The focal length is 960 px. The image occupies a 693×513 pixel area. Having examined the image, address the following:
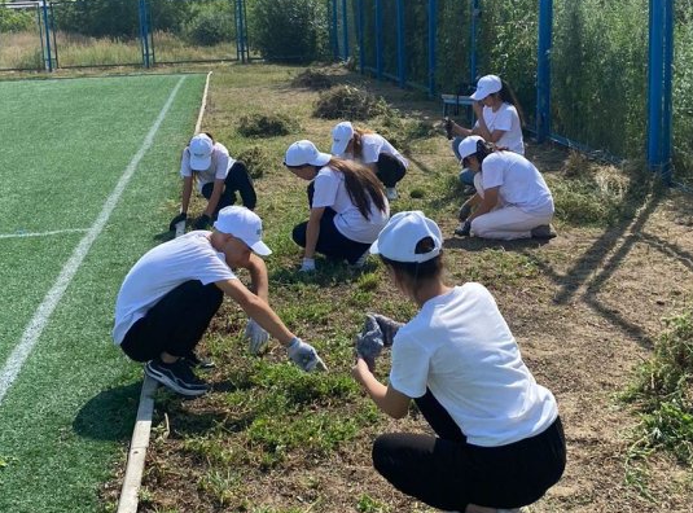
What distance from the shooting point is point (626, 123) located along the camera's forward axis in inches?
412

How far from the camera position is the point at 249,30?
3385 cm

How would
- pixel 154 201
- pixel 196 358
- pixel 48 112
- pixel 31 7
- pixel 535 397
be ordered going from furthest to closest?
1. pixel 31 7
2. pixel 48 112
3. pixel 154 201
4. pixel 196 358
5. pixel 535 397

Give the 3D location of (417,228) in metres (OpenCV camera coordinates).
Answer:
(0.24, -0.10, 3.31)

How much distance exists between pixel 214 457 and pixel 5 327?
7.88 ft

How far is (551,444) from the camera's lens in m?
3.43

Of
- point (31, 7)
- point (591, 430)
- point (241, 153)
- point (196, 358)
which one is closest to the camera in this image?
point (591, 430)

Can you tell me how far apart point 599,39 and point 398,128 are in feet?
12.8

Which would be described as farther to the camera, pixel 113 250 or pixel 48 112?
pixel 48 112

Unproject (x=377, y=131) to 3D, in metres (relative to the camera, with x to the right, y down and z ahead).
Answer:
(0.46, -1.86, 14.26)

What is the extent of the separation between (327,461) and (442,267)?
134cm

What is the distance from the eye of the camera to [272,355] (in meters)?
5.55

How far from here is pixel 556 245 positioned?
773cm

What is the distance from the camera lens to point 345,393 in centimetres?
496

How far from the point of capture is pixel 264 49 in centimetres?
3319

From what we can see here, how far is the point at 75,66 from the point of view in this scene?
3267 centimetres

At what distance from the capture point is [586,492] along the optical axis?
3959mm

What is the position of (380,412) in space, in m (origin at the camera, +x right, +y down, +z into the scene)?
(0.16, 0.77, 4.73)

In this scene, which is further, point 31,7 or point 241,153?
point 31,7

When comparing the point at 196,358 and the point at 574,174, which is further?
the point at 574,174

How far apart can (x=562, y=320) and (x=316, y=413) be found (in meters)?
1.94

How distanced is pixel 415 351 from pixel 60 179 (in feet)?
29.6

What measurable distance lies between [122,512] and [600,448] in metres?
2.09
